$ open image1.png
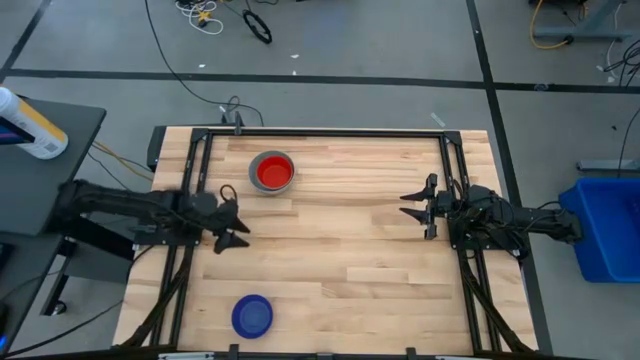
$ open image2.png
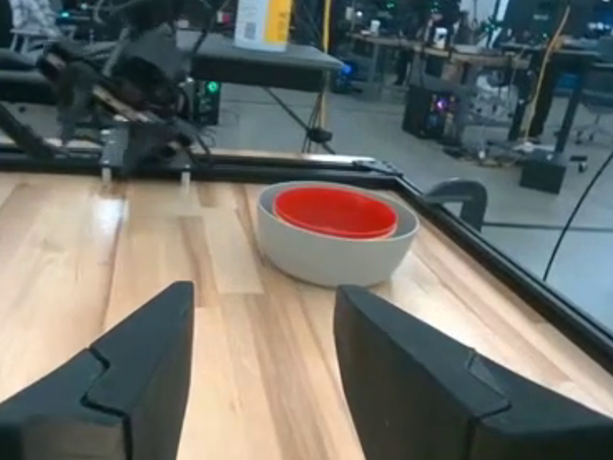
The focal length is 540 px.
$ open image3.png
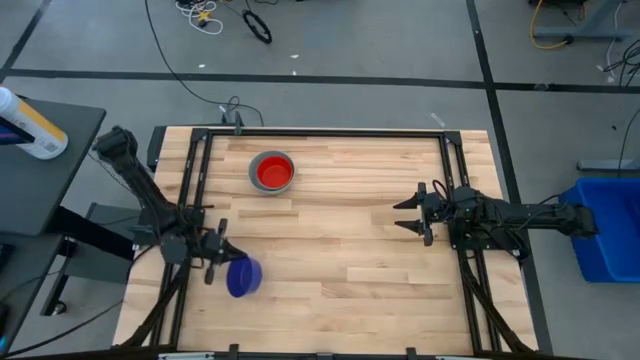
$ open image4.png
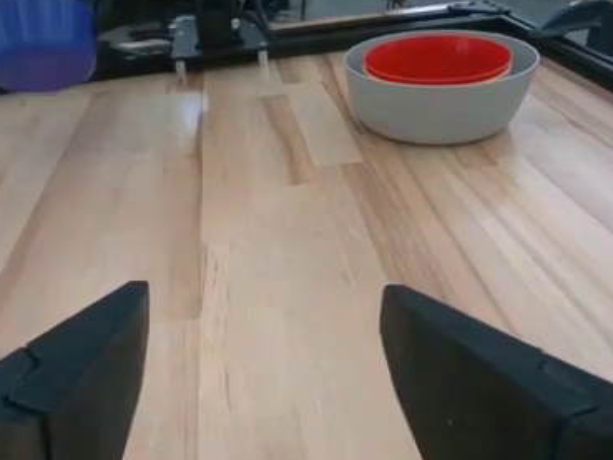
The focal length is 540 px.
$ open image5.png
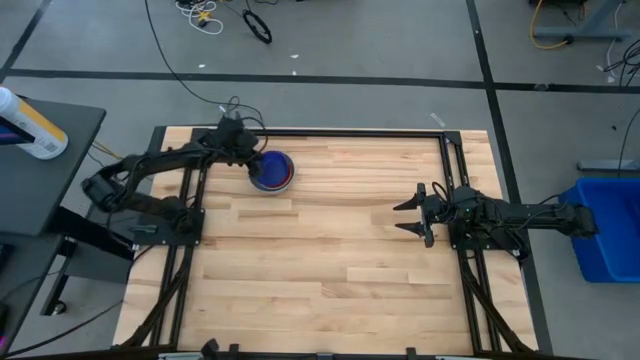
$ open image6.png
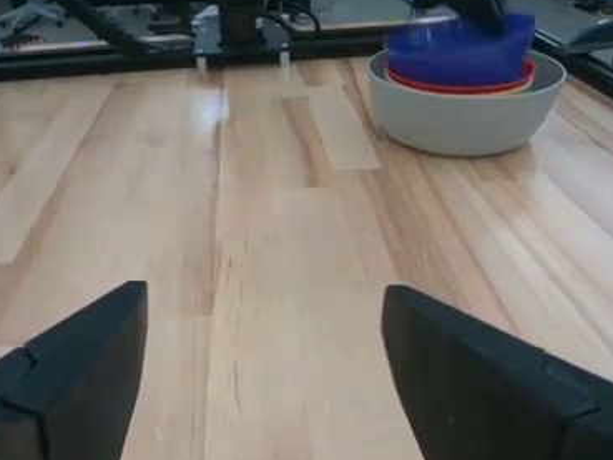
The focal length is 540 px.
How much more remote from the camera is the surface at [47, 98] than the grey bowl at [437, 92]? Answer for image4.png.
approximately 19.0 centimeters
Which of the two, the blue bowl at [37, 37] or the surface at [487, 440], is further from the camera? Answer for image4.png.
the blue bowl at [37, 37]
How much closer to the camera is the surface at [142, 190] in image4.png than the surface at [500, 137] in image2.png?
444.7 centimeters
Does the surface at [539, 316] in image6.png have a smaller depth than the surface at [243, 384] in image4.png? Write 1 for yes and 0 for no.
0
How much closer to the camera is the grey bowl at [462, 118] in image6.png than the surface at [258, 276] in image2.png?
7.0 centimeters
